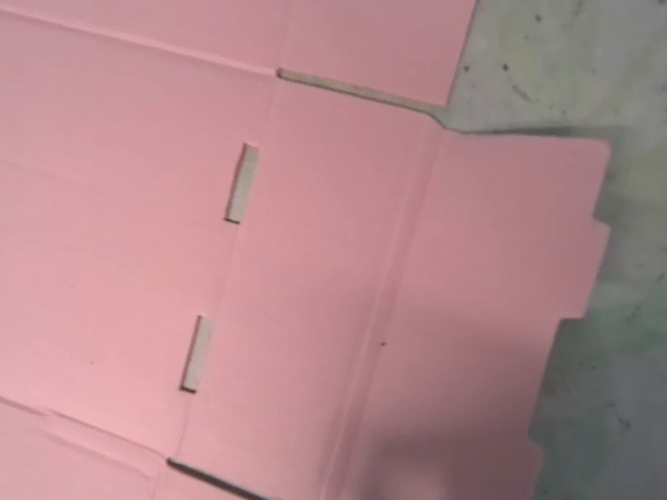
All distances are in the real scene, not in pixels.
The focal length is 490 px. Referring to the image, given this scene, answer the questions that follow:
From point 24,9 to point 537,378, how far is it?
6.77 inches

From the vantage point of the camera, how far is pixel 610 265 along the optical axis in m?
0.121

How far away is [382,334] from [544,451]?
0.047m

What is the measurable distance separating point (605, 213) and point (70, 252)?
14.2cm

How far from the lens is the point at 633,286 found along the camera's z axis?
120mm

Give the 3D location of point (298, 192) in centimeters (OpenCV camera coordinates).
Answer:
(-0.9, -1.3, 13.2)

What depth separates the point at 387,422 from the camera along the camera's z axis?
0.124 m

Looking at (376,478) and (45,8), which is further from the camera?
(45,8)

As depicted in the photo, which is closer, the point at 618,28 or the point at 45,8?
the point at 618,28

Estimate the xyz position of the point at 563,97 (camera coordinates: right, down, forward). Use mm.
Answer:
(56, -34, 126)

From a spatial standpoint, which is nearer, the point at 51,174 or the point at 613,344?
the point at 613,344

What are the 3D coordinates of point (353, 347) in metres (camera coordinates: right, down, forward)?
(0.005, 0.025, 0.126)

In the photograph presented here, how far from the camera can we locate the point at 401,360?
0.125 meters

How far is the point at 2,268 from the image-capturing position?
14.1cm

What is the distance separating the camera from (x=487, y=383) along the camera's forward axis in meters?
0.122

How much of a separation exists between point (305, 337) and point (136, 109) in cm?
7.7

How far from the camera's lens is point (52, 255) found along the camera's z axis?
13.9 cm

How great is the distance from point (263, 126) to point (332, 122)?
19 mm

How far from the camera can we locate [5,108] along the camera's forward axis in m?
0.145

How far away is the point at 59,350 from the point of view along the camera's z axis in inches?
5.38

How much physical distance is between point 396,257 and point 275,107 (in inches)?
1.95
